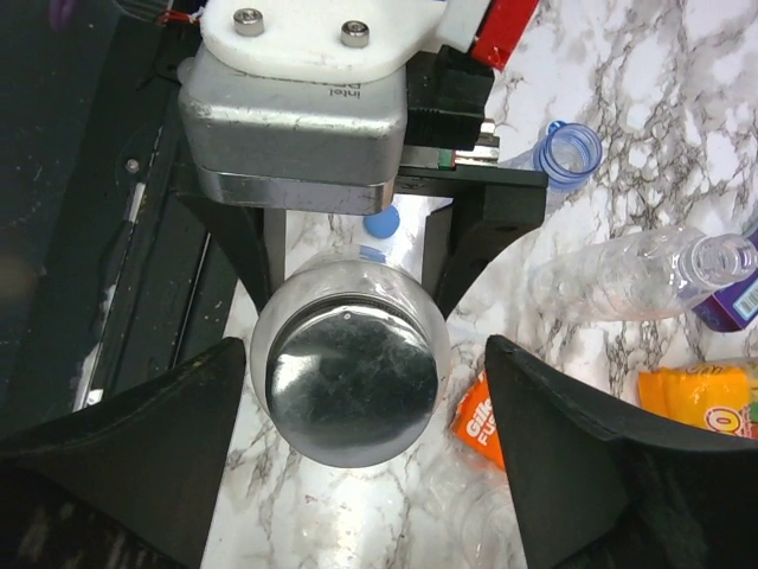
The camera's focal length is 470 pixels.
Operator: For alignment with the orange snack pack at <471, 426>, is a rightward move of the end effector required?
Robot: yes
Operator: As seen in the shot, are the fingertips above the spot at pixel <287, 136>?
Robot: No.
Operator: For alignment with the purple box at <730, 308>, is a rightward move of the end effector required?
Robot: yes
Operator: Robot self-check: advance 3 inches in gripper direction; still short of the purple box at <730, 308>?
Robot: yes
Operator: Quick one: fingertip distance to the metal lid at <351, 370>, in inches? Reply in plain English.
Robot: The Euclidean distance from the gripper fingertips to the metal lid at <351, 370> is 0.5 inches.
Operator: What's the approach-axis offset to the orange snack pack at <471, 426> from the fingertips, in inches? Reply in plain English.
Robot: The remaining forward travel before the fingers are even with the orange snack pack at <471, 426> is 3.5 inches.
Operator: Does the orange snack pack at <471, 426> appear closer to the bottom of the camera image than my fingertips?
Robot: Yes.
